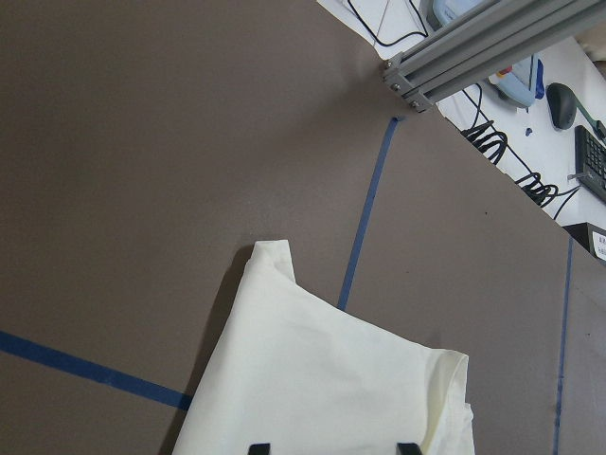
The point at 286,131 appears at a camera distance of 402 mm.
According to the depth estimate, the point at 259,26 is 405 mm from the camera.
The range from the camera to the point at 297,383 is 361 mm.
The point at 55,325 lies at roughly 271 mm from the camera.
